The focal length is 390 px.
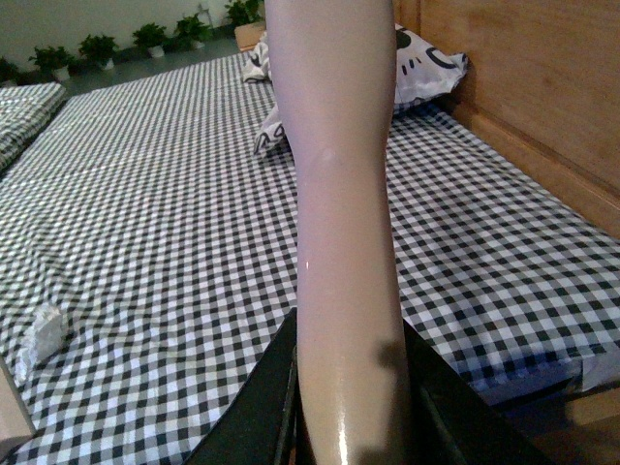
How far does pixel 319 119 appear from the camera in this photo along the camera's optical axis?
0.318 ft

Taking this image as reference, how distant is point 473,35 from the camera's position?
2.087 ft

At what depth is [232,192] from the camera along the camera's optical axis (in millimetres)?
689

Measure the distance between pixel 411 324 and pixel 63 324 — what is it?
0.43 meters

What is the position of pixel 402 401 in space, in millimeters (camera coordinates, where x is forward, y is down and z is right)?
(75, 32, 18)

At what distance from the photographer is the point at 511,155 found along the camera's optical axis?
0.62m

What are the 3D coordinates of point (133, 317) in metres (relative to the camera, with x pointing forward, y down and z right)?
(0.488, 0.102, -0.225)

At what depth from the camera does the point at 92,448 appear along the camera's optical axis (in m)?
0.36

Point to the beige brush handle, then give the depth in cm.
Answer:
[339,193], 8.9 cm

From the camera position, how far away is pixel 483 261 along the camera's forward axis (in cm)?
45.7

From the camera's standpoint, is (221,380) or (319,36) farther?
(221,380)

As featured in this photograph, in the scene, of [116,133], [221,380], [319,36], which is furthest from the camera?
[116,133]

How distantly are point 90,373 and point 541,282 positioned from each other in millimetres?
511

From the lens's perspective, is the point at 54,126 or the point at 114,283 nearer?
the point at 114,283

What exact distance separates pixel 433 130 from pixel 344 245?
712 mm

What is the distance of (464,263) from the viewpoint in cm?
46.0

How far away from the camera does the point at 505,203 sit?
52.8cm

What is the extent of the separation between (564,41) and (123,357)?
649mm
